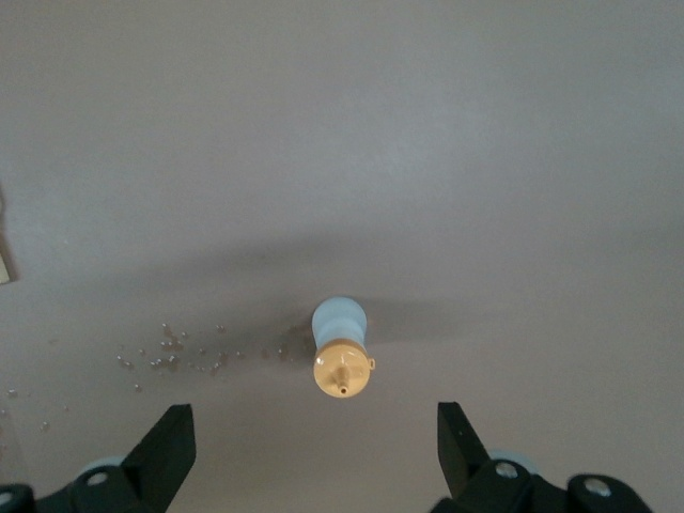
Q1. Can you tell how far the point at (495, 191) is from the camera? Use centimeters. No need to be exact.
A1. It's 53 centimeters away.

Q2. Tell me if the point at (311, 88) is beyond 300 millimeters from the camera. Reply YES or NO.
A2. YES.

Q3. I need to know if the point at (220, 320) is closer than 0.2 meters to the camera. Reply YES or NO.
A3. NO.

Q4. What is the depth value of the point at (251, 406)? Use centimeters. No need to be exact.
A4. About 56 centimeters from the camera.

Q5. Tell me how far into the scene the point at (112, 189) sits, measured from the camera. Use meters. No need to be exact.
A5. Estimated at 0.51 meters.

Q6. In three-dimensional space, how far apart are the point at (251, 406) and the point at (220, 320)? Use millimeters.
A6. I'd say 127 millimeters.

